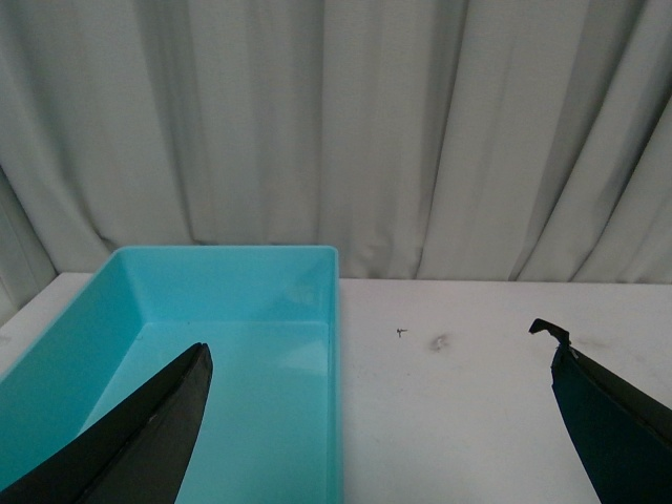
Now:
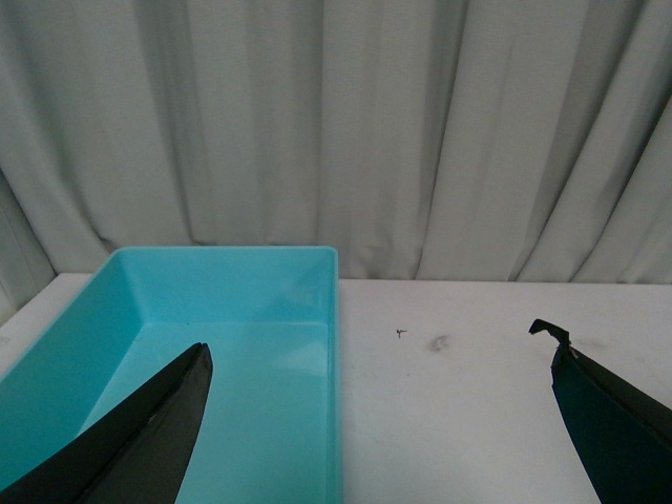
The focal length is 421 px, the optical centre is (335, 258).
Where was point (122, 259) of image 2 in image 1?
[123, 259]
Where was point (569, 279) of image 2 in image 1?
[570, 279]
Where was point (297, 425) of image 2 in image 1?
[298, 424]
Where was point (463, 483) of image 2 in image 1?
[463, 482]
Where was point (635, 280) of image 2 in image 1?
[636, 280]
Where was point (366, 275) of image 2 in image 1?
[367, 275]
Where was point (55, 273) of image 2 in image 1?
[56, 272]
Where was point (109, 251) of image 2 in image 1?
[110, 250]
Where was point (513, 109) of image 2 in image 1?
[514, 109]
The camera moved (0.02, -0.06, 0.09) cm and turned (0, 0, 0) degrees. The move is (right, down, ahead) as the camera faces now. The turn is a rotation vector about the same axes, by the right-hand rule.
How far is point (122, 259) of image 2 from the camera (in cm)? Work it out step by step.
Same point in image 1: (123, 259)
Lens distortion: small
Corrected for the turn = (123, 259) rotated by (0, 0, 0) degrees = (123, 259)
Disparity in x = 123 - 122 = 1 px, too small to triangulate
Depth: about 45.4 cm
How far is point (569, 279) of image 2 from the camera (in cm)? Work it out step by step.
Same point in image 1: (570, 279)
Lens distortion: small
Corrected for the turn = (570, 279) rotated by (0, 0, 0) degrees = (570, 279)
Disparity in x = 570 - 569 = 1 px, too small to triangulate
Depth: about 59.2 cm
